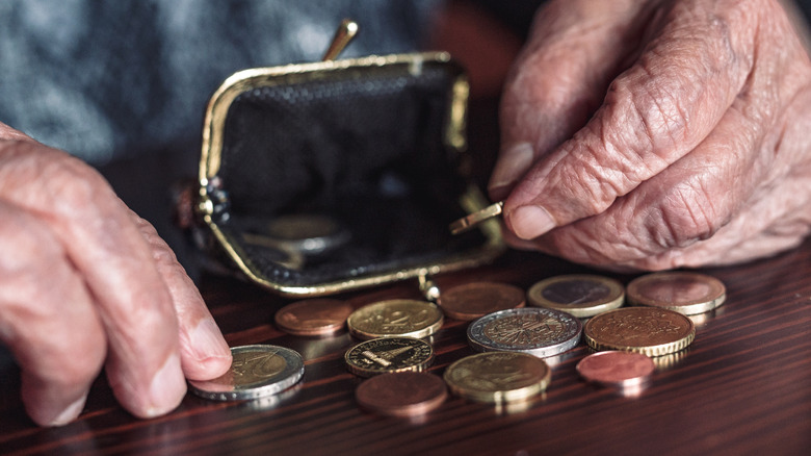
Set the gripper width for the black leather purse at (340, 175): how wide is it?
Options: 12 cm | 5 cm | 3 cm | 8 cm
-> 8 cm
Of the gold colored coin at (498, 377) and the coin held between fingers at (475, 218), which lies nearer to the camera?
Options: the gold colored coin | the coin held between fingers
-> the gold colored coin
I need the length of the gold colored coin at (498, 377).
Options: 8 cm | 2 cm | 4 cm | 1 cm
-> 2 cm
